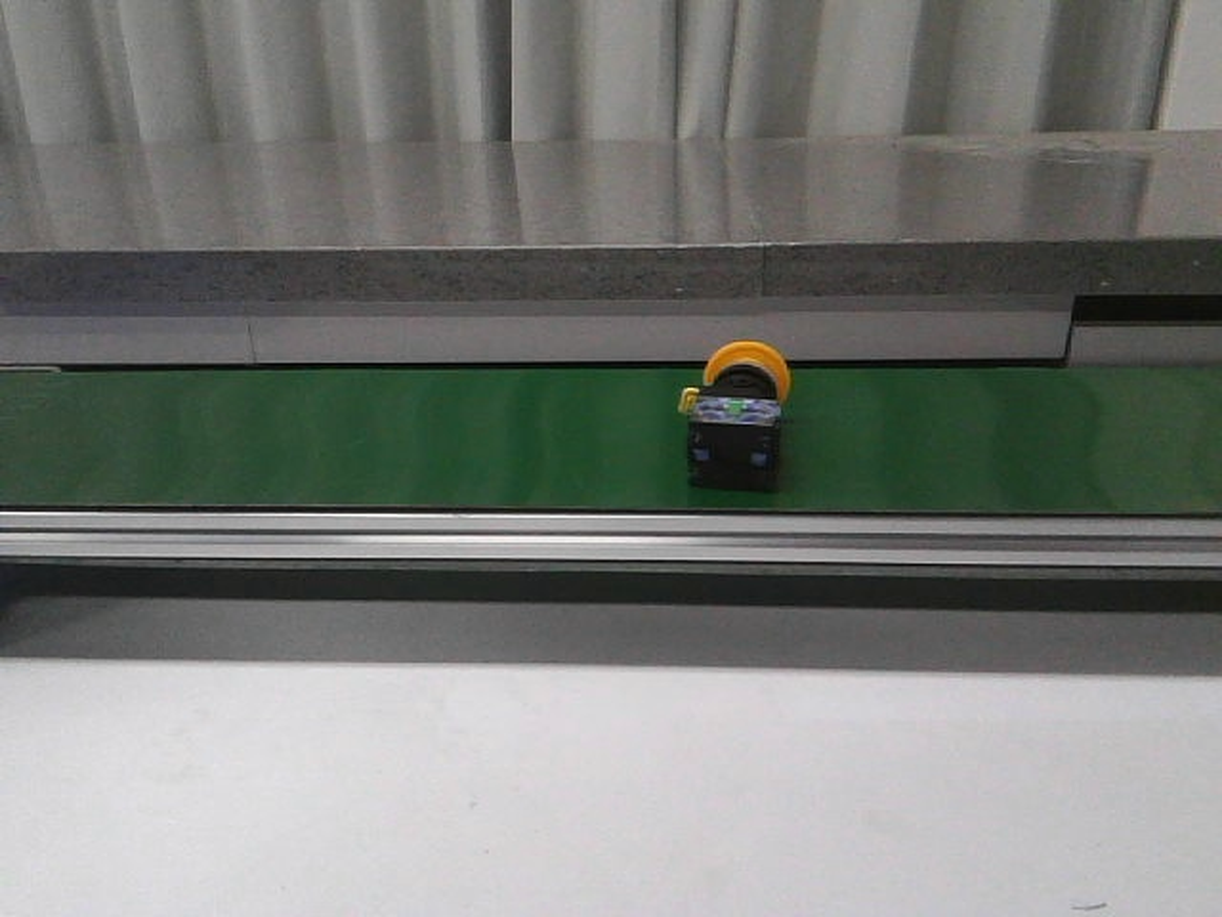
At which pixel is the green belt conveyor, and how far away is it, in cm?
(527, 465), 39.1 cm
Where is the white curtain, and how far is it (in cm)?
(73, 71), 125.4 cm
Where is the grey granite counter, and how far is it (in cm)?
(84, 222), 130.1 cm
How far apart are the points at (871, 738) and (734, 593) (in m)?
0.103
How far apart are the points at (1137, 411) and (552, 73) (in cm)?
97.4
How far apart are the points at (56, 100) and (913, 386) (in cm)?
127.0
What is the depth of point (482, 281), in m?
0.659
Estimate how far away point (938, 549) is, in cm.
35.9
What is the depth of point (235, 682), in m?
0.371
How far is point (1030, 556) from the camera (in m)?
0.357
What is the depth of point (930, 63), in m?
1.212
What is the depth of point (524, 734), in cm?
34.3
